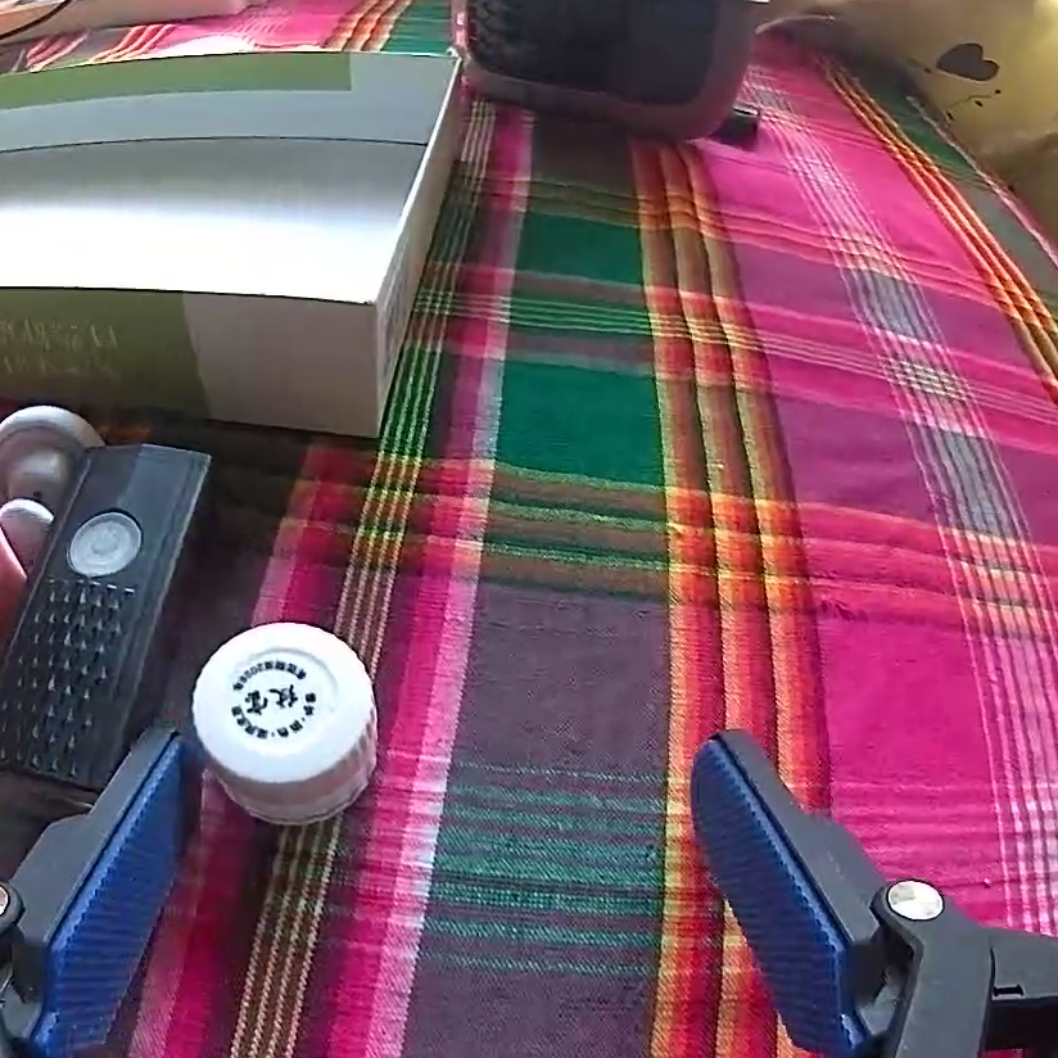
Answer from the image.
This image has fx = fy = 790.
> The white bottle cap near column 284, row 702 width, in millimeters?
26 mm.
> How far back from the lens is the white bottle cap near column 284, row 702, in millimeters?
111 mm.
